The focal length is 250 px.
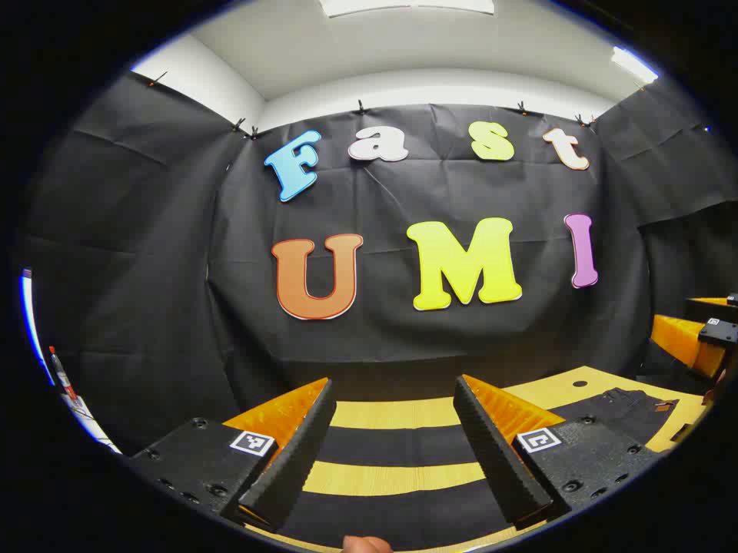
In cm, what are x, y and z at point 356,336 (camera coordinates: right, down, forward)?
(-3.9, 19.5, 69.3)

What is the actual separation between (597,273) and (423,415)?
0.832 m

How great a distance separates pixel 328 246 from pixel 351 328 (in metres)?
0.302

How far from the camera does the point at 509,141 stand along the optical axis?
706 millimetres

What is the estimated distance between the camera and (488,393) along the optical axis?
10.3 cm

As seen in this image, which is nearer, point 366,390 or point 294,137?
point 366,390

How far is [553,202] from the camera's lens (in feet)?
2.165

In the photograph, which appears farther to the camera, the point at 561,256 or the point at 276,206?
the point at 276,206

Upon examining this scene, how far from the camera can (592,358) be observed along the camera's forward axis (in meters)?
0.592

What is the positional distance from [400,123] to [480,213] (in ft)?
1.832

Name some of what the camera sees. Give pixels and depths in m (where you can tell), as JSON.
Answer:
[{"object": "light wooden table", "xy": [384, 413], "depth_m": 0.595}, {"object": "red-capped bottle", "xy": [61, 372]}]

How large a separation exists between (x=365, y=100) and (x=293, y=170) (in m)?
0.577

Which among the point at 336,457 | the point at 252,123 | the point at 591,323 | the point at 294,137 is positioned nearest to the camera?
the point at 336,457

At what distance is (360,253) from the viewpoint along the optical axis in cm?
75.6

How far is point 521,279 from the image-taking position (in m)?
0.654

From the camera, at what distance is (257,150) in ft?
2.965

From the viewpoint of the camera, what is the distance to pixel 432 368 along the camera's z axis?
2.140ft

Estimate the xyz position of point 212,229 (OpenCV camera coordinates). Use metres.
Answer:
(-0.612, -0.207, 0.799)
